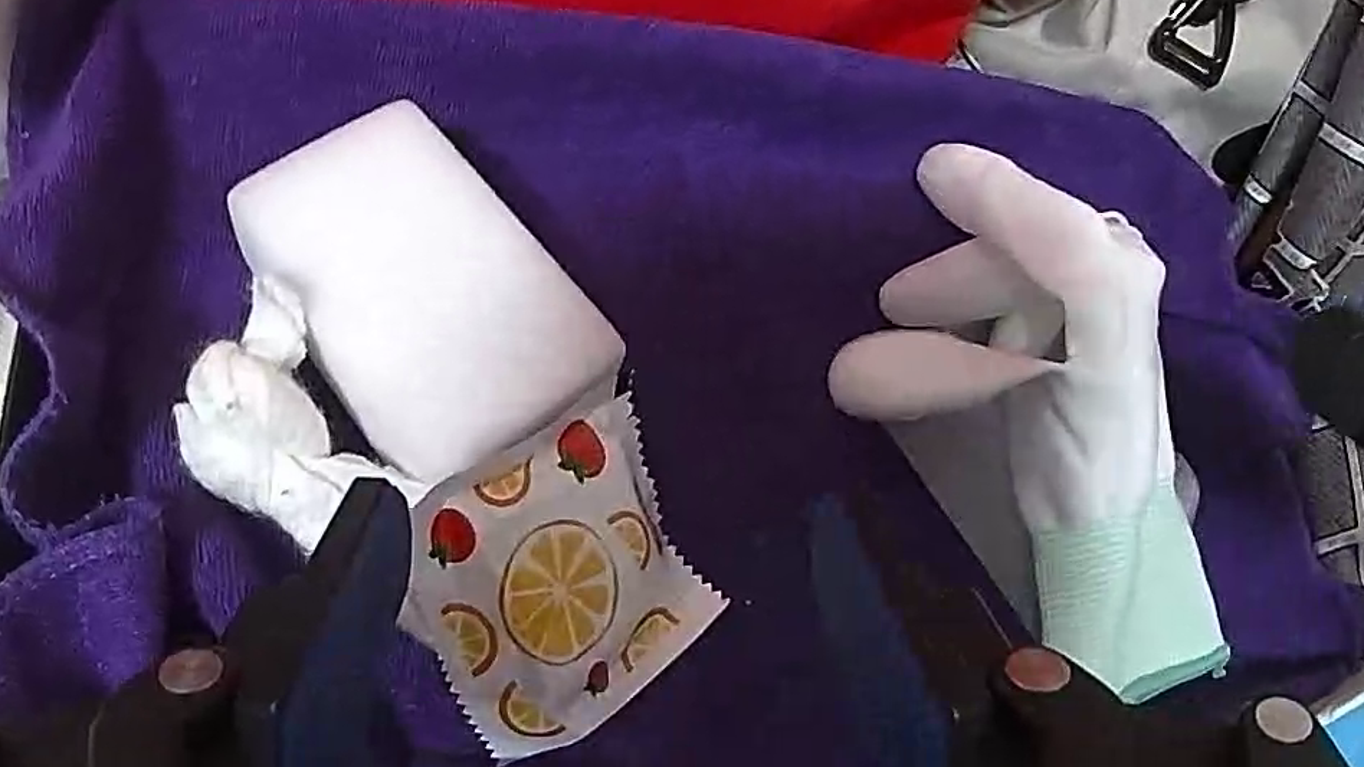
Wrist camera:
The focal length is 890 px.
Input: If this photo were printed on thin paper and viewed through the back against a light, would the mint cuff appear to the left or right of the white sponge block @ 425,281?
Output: left
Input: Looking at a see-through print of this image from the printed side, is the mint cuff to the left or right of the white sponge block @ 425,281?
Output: right
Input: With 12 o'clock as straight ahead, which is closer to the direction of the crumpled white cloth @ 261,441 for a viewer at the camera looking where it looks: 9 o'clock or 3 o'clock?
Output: 9 o'clock
